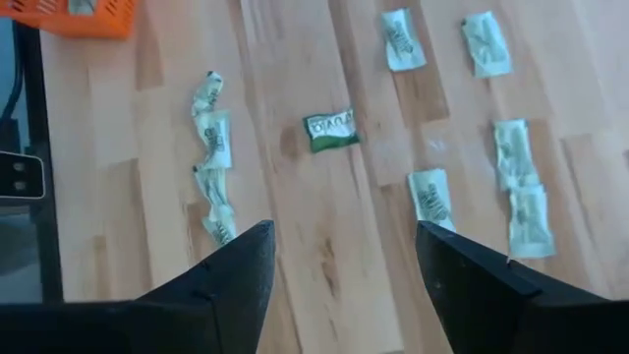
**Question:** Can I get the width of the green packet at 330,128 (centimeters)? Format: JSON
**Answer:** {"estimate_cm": 4.4}

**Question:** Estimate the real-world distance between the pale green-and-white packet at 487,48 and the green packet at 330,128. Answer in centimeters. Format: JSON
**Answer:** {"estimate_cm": 16.4}

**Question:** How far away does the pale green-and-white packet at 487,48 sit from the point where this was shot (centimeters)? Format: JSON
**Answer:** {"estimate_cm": 29.5}

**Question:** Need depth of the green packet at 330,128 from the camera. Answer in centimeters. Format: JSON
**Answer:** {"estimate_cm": 29.8}

